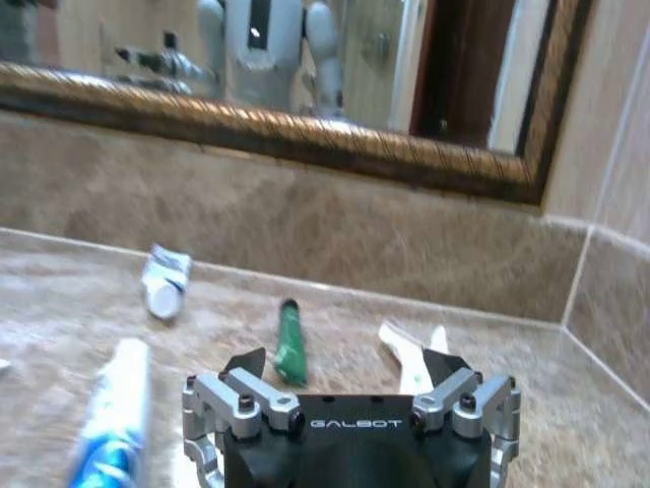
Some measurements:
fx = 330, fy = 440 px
Question: I'd like to know the width of the green tube.
Answer: The breadth of the green tube is about 3.0 cm.

Question: What's the end-to-end length of the green tube?
Answer: Measured end to end, the green tube is approximately 9.4 cm.

